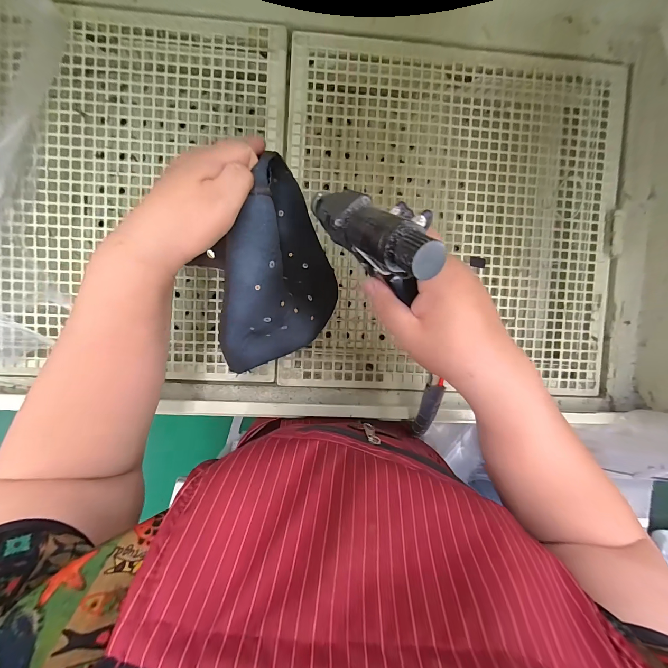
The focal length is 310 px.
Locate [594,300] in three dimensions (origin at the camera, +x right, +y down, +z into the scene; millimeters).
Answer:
(357, -45, 420)

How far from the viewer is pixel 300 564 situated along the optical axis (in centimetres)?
16.4

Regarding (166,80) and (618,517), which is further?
(166,80)

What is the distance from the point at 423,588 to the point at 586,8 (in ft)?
2.195

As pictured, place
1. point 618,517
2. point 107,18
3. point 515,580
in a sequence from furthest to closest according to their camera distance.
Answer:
point 107,18, point 618,517, point 515,580

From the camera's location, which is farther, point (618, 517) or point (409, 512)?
point (618, 517)

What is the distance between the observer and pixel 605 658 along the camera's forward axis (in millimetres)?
146

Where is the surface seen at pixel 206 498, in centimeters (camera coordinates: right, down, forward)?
(-7.6, 9.8, 18.4)

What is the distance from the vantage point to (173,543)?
0.161 m

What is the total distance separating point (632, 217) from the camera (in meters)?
0.419

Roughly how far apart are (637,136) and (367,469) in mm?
572

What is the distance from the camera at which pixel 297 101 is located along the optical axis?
1.266ft

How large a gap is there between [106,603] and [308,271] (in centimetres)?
32.8

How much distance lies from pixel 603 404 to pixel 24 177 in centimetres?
79.9

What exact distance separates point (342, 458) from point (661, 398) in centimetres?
44.6

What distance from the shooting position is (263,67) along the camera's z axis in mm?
381

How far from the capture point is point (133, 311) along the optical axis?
0.214m

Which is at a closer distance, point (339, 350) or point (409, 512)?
point (409, 512)

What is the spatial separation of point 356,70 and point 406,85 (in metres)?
0.065

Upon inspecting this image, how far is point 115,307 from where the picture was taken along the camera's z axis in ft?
0.685

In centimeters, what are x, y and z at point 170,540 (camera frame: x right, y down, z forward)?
(-8.6, 10.9, 16.2)

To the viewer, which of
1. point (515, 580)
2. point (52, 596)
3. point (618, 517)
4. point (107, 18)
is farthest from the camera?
point (107, 18)

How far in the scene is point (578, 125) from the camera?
40.7 cm
